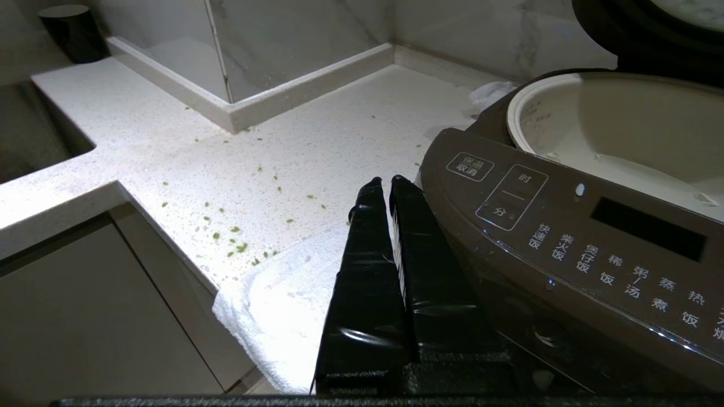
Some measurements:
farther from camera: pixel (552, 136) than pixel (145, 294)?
No.
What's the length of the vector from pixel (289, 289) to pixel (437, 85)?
523 mm.
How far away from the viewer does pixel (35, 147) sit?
778 mm.
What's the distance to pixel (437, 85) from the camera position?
714 mm.
